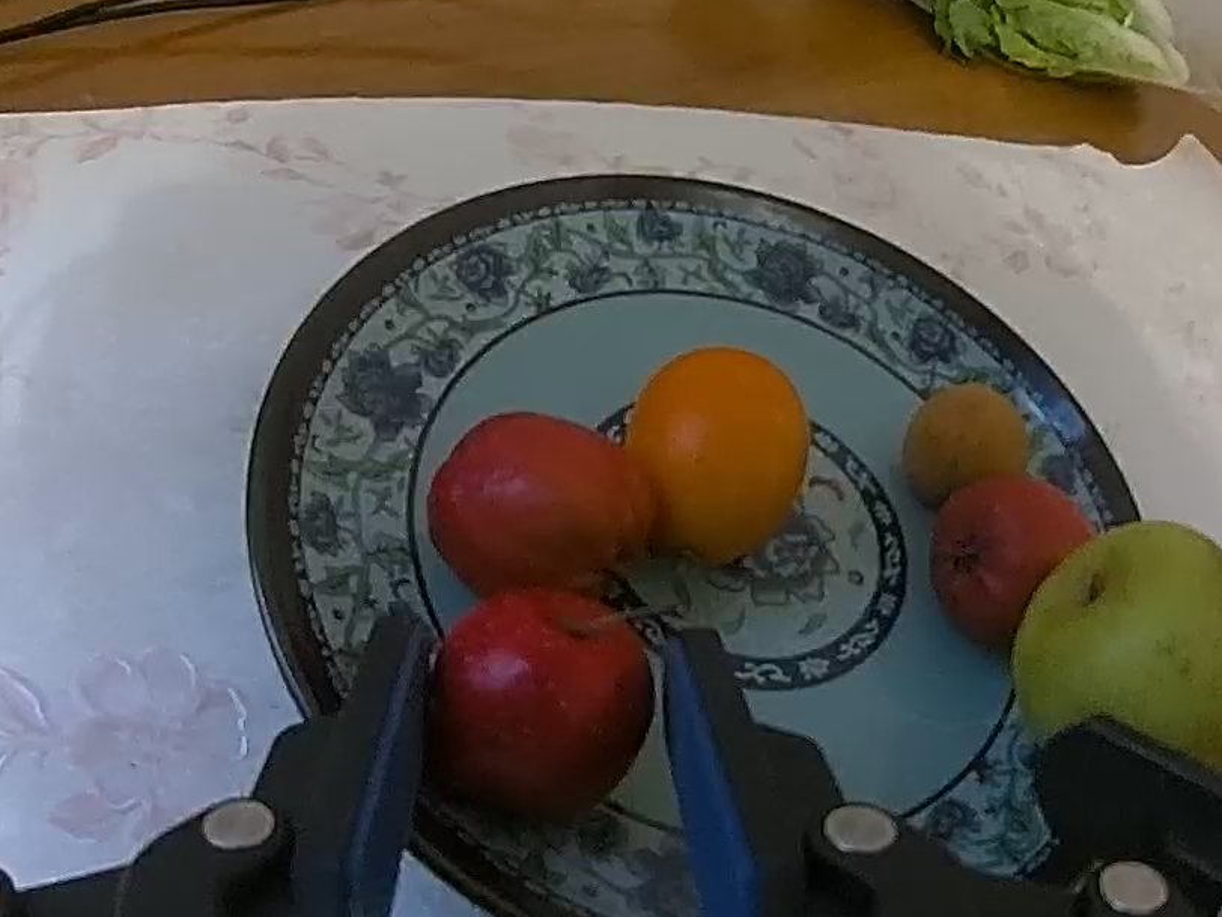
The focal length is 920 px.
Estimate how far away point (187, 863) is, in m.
0.071
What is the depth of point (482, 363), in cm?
18.4
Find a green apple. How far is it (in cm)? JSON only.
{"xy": [1149, 627], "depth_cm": 10.6}
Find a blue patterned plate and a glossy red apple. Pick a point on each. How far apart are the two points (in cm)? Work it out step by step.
Blue patterned plate: at (547, 294), depth ≈ 19.9 cm
Glossy red apple: at (539, 722), depth ≈ 11.1 cm
Gap across the image ≈ 6.5 cm
Depth gap = 19.9 - 11.1 = 8.8 cm
Total distance = √(gap across the image² + depth gap²) = √(6.5² + 8.8²) = 10.9 cm
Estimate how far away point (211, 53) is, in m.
0.284
